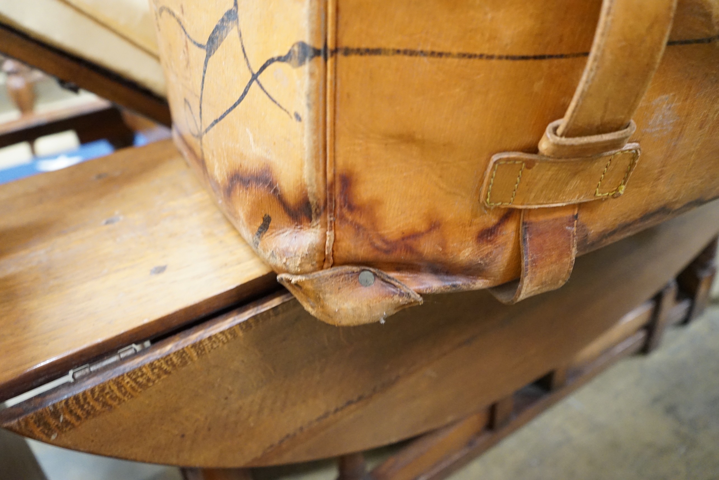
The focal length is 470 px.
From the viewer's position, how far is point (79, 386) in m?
0.41

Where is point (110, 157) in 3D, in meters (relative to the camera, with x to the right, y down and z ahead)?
(-0.37, -0.12, 0.69)

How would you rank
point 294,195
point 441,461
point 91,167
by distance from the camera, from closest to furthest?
point 294,195
point 91,167
point 441,461

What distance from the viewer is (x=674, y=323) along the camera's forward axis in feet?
4.36

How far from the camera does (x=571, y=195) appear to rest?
41 centimetres

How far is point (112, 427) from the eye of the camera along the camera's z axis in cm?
44

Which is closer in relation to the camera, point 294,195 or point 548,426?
point 294,195

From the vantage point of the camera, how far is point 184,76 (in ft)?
1.59

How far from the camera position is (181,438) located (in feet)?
1.62

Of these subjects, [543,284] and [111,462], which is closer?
[543,284]

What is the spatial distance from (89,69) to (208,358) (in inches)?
19.2

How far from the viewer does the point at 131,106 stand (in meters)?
0.73

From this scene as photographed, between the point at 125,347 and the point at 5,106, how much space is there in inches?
88.0

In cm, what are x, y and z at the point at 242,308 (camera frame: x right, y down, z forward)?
(-12, 7, 48)

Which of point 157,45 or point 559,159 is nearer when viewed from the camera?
point 559,159

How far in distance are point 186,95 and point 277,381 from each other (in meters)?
0.32

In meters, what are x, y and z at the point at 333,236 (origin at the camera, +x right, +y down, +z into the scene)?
(-0.02, 0.00, 0.37)

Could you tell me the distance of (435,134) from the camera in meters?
0.35

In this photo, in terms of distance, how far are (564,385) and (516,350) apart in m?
0.43

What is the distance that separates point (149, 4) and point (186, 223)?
0.25 metres

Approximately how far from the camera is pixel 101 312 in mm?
437

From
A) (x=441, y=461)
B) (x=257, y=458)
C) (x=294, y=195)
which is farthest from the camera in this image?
(x=441, y=461)

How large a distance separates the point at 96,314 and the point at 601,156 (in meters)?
0.47
